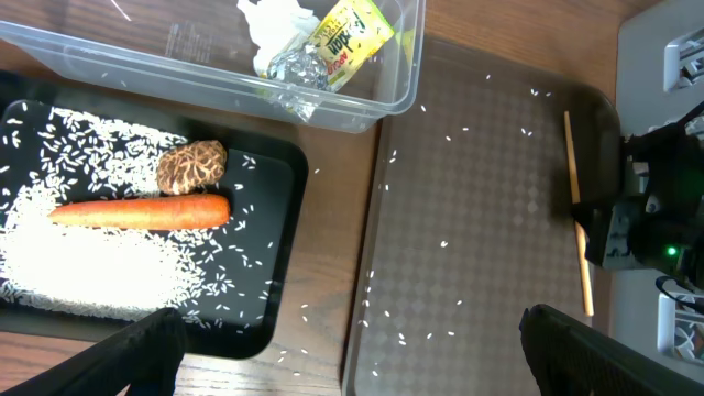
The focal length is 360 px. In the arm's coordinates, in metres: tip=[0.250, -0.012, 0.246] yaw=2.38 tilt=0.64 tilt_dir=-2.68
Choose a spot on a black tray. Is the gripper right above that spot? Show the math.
Black tray: at (276, 286)
Going straight down, the gripper lands at: (288, 269)
Offset right in the image ≈ -0.010 m
Offset up in the image ≈ -0.015 m
Image right, in the arm's axes = (cos(yaw), sin(yaw)) = (cos(2.38), sin(2.38)) = (-0.724, 0.690)
Image up, in the arm's axes = (-sin(yaw), cos(yaw)) = (-0.690, -0.724)
Move = offset right × image right + offset up × image up = -0.010 × (-0.724, 0.690) + (-0.015) × (-0.690, -0.724) = (0.018, 0.004) m
Target = tip + move = (0.250, -0.012) + (0.018, 0.004) = (0.268, -0.008) m
Length of the move = √(0.018² + 0.004²) = 0.018 m
Lined up (within 0.02 m)? 0.018 < 0.02, so yes
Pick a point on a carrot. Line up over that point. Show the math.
Carrot: at (138, 211)
Going straight down, the gripper lands at: (288, 269)
Offset right in the image ≈ -0.126 m
Offset up in the image ≈ 0.048 m
Image right, in the arm's axes = (cos(yaw), sin(yaw)) = (cos(2.38), sin(2.38)) = (-0.724, 0.690)
Image up, in the arm's axes = (-sin(yaw), cos(yaw)) = (-0.690, -0.724)
Move = offset right × image right + offset up × image up = -0.126 × (-0.724, 0.690) + 0.048 × (-0.690, -0.724) = (0.058, -0.122) m
Target = tip + move = (0.250, -0.012) + (0.058, -0.122) = (0.308, -0.134) m
Length of the move = √(0.058² + (-0.122)²) = 0.135 m
Lined up to begin with (within 0.02 m)? 0.135 ≥ 0.02, so no
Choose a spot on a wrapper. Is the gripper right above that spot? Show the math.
Wrapper: at (288, 67)
Going straight down, the gripper lands at: (288, 269)
Offset right in the image ≈ -0.009 m
Offset up in the image ≈ 0.174 m
Image right, in the arm's axes = (cos(yaw), sin(yaw)) = (cos(2.38), sin(2.38)) = (-0.724, 0.690)
Image up, in the arm's axes = (-sin(yaw), cos(yaw)) = (-0.690, -0.724)
Move = offset right × image right + offset up × image up = -0.009 × (-0.724, 0.690) + 0.174 × (-0.690, -0.724) = (-0.114, -0.132) m
Target = tip + move = (0.250, -0.012) + (-0.114, -0.132) = (0.136, -0.144) m
Length of the move = √((-0.114)² + (-0.132)²) = 0.174 m
Lined up (within 0.02 m)? 0.174 ≥ 0.02, so no
